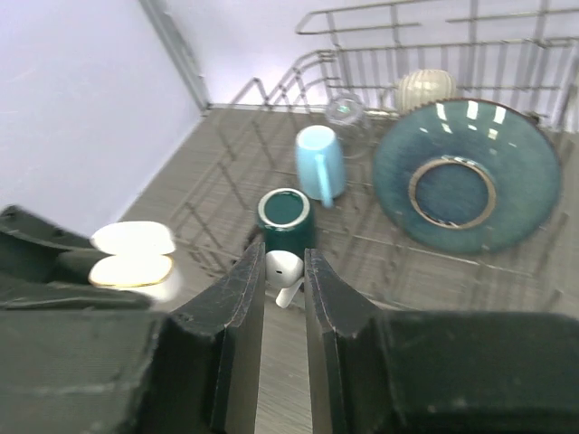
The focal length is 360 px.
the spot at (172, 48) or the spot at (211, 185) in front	The spot at (211, 185).
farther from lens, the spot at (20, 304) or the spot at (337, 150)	The spot at (337, 150).
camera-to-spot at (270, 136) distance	791 millimetres.
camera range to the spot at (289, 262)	146 millimetres.
